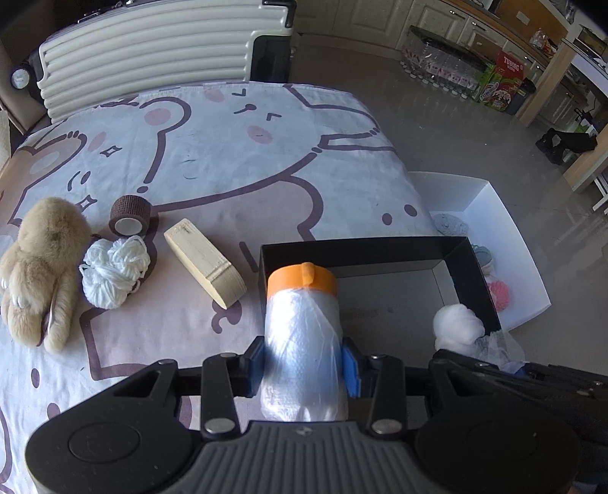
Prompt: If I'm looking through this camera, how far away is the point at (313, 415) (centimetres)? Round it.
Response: 12 cm

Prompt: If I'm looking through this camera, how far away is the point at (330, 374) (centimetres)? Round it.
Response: 13 cm

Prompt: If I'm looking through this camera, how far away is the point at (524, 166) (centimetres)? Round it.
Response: 89 cm

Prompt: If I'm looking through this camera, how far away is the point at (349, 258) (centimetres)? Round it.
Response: 24 cm

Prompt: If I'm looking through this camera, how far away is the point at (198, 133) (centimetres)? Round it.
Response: 34 cm

